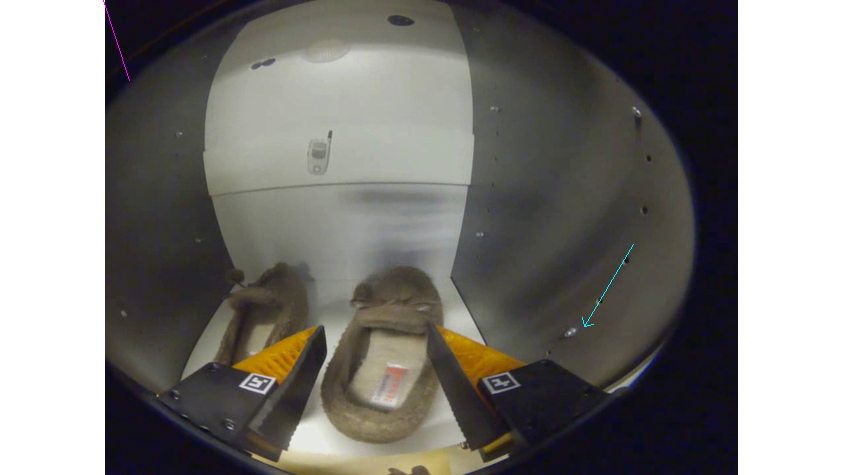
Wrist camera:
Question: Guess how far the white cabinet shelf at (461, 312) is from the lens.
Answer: About 0.280 meters

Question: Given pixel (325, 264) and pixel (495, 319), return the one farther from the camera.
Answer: Pixel (325, 264)

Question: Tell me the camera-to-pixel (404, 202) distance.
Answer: About 0.269 meters

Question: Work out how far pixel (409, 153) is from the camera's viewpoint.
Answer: About 0.240 meters

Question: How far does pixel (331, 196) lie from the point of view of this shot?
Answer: About 0.243 meters

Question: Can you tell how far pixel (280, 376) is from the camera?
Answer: About 0.061 meters

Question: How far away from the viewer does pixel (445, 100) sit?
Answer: About 0.214 meters

